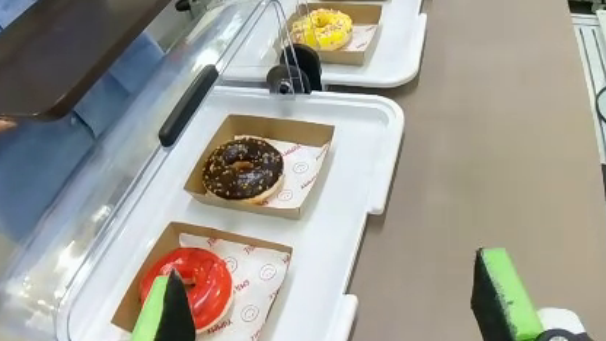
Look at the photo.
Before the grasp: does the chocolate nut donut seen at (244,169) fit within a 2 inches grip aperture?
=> no
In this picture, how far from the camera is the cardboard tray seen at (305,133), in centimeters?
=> 63.3 centimeters
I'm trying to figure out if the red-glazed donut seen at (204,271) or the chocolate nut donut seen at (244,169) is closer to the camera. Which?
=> the red-glazed donut
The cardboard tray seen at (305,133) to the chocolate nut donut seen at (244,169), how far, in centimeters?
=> 9.2 centimeters
